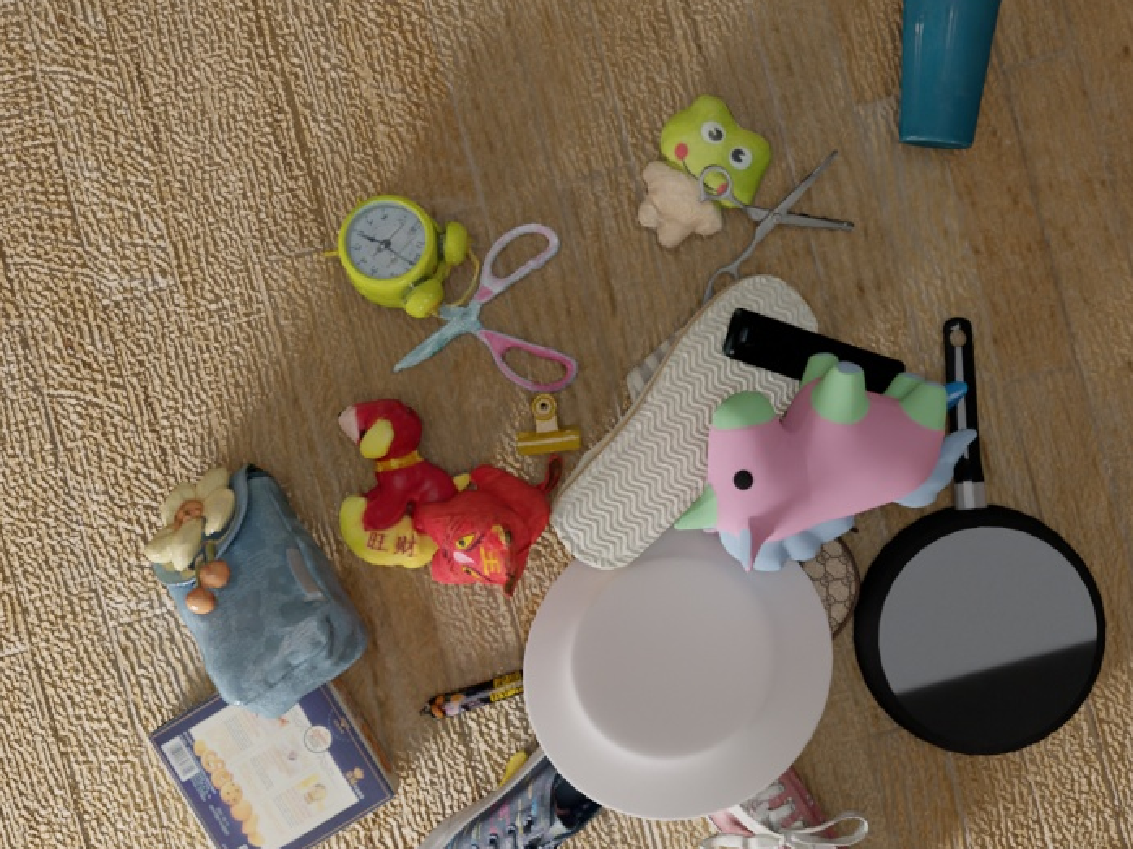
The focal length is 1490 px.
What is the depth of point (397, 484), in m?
1.138
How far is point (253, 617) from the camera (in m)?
1.064
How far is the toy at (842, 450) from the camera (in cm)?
113.6
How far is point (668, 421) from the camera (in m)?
1.154
